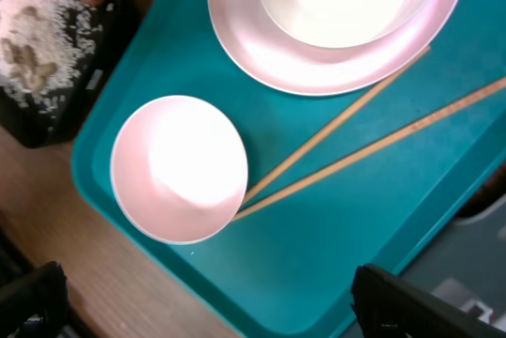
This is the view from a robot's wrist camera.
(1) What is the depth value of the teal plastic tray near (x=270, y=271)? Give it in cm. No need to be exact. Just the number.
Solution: 28
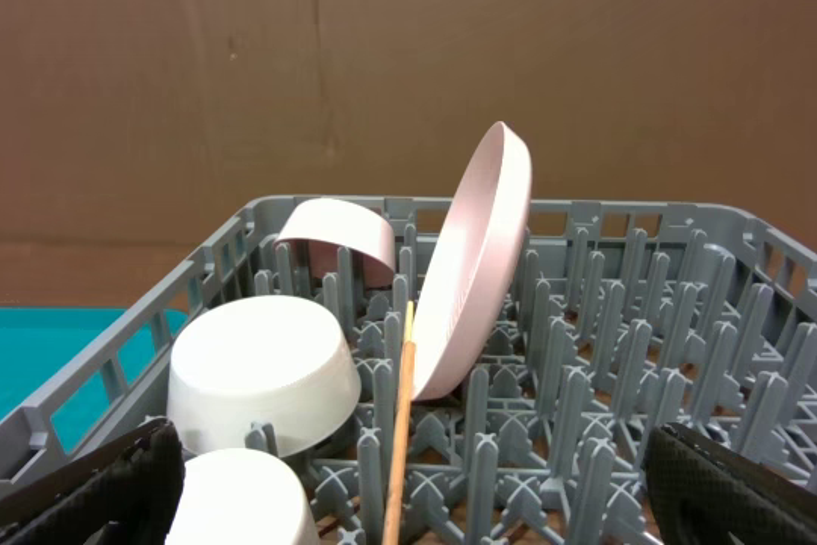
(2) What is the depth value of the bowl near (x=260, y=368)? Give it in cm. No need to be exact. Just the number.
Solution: 27
